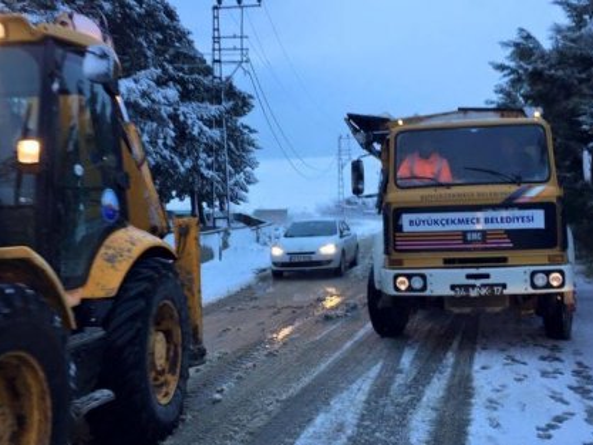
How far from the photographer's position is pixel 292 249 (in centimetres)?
1818

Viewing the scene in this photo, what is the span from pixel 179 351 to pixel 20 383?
229 centimetres

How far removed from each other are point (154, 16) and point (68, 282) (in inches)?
874

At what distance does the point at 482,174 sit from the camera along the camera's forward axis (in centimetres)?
871

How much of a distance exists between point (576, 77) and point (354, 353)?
1174 centimetres

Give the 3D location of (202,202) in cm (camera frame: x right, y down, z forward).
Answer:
(-468, -99, 4010)

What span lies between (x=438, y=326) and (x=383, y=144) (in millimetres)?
2444

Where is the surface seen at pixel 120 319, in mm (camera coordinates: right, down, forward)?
(-1118, 614, 5117)

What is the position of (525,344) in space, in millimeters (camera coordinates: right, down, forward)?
(2553, 1364, 8801)

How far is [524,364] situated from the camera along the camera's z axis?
7.70 metres

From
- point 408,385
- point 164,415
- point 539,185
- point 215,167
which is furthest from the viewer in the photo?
point 215,167

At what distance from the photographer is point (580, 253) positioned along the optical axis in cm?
2157

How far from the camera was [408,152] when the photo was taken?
8.99 m

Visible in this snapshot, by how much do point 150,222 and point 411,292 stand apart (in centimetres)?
324

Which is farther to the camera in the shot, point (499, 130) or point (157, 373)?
point (499, 130)

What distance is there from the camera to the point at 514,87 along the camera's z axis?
22576mm

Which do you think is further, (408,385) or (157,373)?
(408,385)

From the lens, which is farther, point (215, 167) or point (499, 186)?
point (215, 167)

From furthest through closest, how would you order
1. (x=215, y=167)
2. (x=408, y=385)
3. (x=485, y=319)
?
1. (x=215, y=167)
2. (x=485, y=319)
3. (x=408, y=385)

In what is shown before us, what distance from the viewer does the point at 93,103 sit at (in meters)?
5.25

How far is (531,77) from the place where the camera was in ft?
61.5

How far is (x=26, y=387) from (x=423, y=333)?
6692 mm

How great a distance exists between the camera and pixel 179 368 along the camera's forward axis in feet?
19.3
